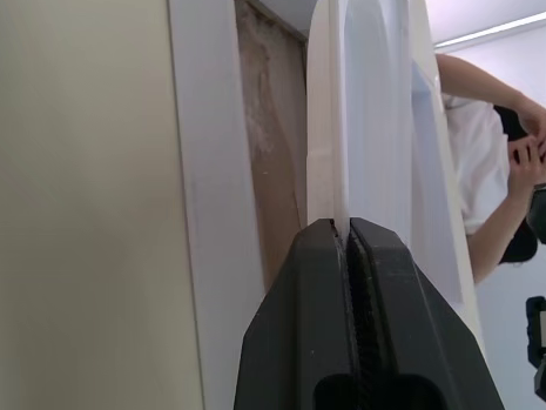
[INFO] distance between the surface at <85, 189> and the surface at <180, 315>: 1.9 inches
[INFO] distance between the surface at <129, 187> and the surface at <499, 203>: 39.0 inches
[INFO] distance between the surface at <123, 188> and the surface at <204, 306>: 1.8 inches
[INFO] sensor-to-surface at <85, 189> distance: 4.9 inches
[INFO] distant one of the surface at <499, 203>, the surface at <204, 306>: the surface at <499, 203>
[INFO] the surface at <180, 315> observed depth: 5.7 inches
